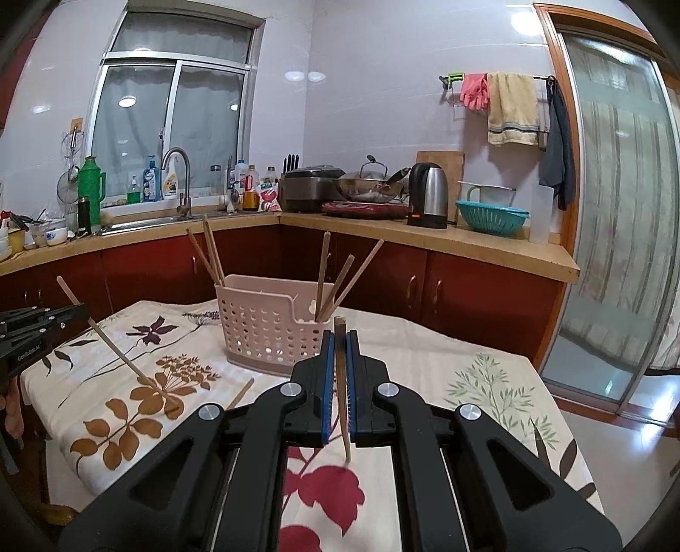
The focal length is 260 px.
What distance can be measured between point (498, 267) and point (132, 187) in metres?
1.683

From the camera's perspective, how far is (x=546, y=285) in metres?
0.491

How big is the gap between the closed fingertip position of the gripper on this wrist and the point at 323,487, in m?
0.214

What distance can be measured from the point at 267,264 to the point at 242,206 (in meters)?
0.504

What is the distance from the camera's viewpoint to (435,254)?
0.693 meters

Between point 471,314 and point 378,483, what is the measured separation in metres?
0.549

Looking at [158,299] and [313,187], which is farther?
[313,187]

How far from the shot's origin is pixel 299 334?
1.241 feet

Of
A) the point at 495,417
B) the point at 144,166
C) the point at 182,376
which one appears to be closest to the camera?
the point at 495,417

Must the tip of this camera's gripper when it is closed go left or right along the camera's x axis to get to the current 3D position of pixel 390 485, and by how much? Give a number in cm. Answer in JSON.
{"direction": "right", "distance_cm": 5.4}

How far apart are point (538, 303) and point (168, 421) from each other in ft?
2.573

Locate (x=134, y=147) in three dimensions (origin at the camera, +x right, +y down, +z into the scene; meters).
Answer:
(-1.271, -0.782, 1.097)

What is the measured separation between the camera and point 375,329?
0.606m

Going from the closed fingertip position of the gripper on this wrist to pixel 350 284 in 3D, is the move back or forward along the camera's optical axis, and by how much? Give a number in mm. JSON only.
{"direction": "forward", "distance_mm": 243}

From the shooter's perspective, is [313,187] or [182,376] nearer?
[182,376]

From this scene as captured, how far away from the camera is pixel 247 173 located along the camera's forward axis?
139.6 cm

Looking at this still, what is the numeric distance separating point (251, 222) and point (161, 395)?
2.842 feet

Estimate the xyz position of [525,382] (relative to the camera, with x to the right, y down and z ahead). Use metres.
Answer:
(0.340, 0.201, 0.363)

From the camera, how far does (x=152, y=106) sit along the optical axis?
1078 mm

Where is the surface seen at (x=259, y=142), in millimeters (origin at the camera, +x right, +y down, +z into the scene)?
(-552, -889, 1549)

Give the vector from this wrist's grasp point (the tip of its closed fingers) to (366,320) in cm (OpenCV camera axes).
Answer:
(6.2, 8.0, 51.8)

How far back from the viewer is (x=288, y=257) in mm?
1184

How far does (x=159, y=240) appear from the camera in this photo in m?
0.783

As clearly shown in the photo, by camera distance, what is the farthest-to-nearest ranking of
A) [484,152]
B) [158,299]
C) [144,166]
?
[144,166], [484,152], [158,299]

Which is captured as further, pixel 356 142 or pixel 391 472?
pixel 356 142

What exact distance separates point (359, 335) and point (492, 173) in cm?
98.1

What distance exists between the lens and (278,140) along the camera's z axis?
1.645 meters
